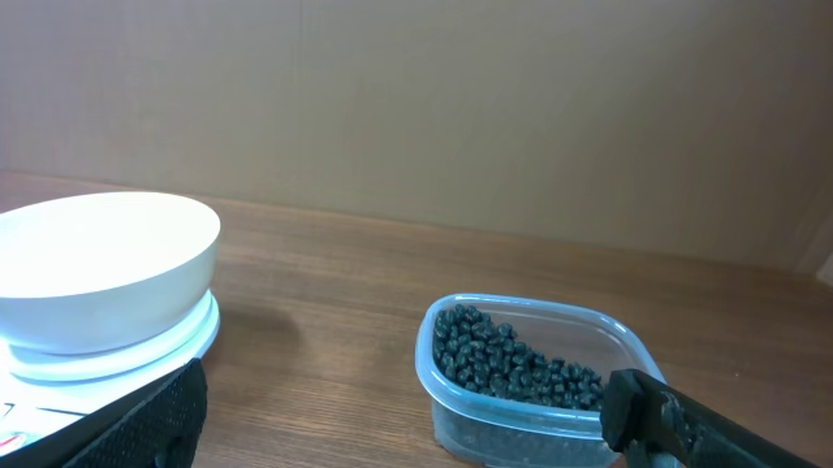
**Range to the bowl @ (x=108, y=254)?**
37.1 cm

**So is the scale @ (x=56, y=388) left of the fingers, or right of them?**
left

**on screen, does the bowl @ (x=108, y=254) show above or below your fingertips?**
above

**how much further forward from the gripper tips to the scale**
13.6 cm

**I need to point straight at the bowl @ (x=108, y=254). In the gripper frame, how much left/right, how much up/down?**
left 27.1 cm / down 10.0 cm

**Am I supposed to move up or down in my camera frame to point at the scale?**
down

